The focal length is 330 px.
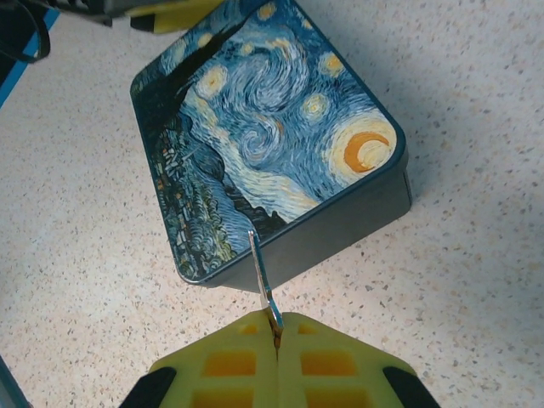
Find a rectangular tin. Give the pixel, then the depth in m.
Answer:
(272, 144), 0.170 m

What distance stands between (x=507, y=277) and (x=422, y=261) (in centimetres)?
4.2

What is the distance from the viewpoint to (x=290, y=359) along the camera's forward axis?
6.7 cm

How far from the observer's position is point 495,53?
0.21 meters

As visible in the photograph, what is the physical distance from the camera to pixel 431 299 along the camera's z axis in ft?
0.60

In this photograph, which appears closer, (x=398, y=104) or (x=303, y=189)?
(x=303, y=189)

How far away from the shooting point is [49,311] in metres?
0.32

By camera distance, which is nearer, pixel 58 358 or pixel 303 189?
pixel 303 189

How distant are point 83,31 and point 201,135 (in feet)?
1.40

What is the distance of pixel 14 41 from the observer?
0.57 m

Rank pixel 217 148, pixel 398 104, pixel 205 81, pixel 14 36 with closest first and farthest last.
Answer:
1. pixel 217 148
2. pixel 205 81
3. pixel 398 104
4. pixel 14 36

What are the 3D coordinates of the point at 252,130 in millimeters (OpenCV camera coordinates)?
(-11, -41, 179)

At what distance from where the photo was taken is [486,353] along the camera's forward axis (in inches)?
6.54

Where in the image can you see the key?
(261,272)

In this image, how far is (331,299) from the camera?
0.680ft

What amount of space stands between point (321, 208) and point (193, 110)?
4.26 inches

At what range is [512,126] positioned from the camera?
19.3 cm

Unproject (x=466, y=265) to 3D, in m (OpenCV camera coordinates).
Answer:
(0.106, 0.032, 0.182)

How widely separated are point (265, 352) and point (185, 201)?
5.06 inches
